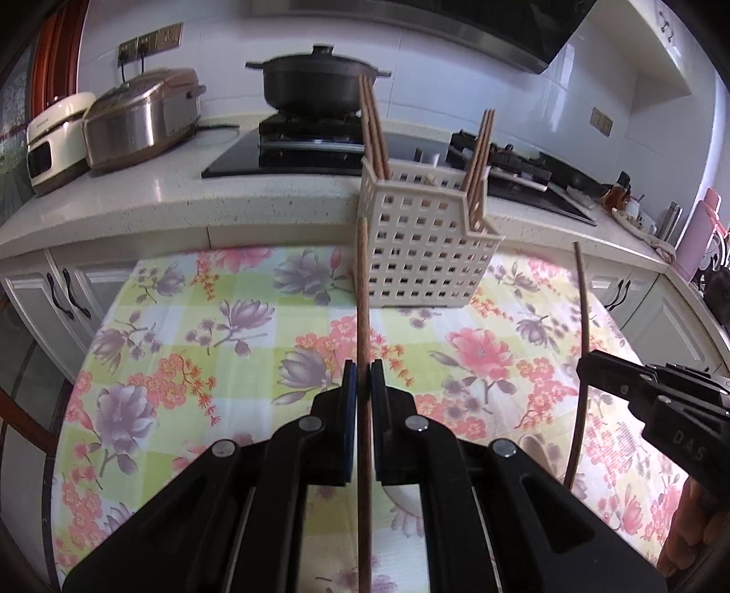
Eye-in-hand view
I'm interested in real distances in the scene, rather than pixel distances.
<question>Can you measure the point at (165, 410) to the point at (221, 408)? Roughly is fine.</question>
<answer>0.06 m.</answer>
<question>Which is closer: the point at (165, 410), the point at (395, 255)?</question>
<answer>The point at (165, 410).</answer>
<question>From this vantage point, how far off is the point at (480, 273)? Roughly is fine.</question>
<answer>0.30 m.</answer>
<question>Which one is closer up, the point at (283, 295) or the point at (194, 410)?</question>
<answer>The point at (194, 410).</answer>
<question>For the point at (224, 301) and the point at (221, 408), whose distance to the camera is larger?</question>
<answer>The point at (224, 301).</answer>
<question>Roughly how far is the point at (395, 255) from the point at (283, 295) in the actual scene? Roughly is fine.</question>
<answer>0.14 m.</answer>
